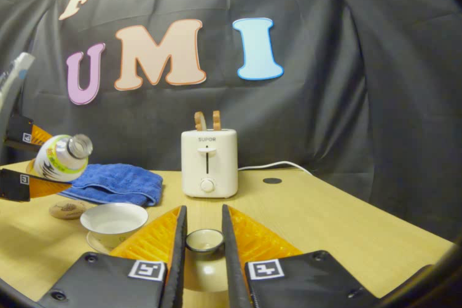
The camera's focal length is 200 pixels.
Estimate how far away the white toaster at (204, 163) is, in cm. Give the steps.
True size ≈ 13.6 cm
Opposite edges: (181, 164), (237, 163)
Size in the image = √((237 - 181)² + (164 - 163)²) = 56 px
Distance = focal length × true size / size in the image = 200 × 13.6 / 56 = 48.6 cm
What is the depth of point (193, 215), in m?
0.365
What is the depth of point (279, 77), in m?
0.735
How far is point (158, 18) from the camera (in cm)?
75.9
